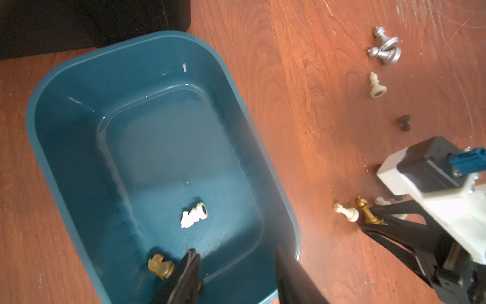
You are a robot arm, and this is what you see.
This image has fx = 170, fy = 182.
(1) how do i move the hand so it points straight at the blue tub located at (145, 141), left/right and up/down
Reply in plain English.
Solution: 11.1 cm to the left and 1.0 cm up, then it's aligned.
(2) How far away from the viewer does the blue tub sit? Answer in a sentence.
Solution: It's 20.1 cm away.
